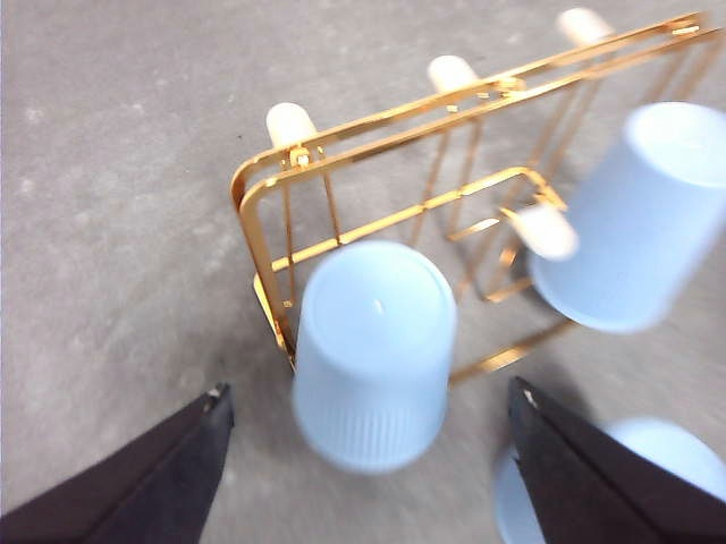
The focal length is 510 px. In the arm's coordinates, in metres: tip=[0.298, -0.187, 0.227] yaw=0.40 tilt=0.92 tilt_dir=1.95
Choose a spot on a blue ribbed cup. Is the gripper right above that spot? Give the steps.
Blue ribbed cup: pixel (377, 331)
Spot straight below the gripper: (366, 514)
Gap right in the image ≈ 0.003 m
Gap up in the image ≈ 0.042 m
Image right, in the arm's axes = (cos(yaw), sin(yaw)) = (cos(0.40), sin(0.40)) = (0.921, 0.389)
Image up, in the arm's axes = (-sin(yaw), cos(yaw)) = (-0.389, 0.921)
Move = gap right * image right + gap up * image up = 0.003 * (0.921, 0.389) + 0.042 * (-0.389, 0.921) = (-0.014, 0.040) m
Target = tip + move = (0.298, -0.187) + (-0.014, 0.040) = (0.284, -0.147) m
Length of the move = sqrt((-0.014)^2 + 0.040^2) = 0.042 m
Lined up (within 0.02 m)? 0.042 >= 0.02, so no
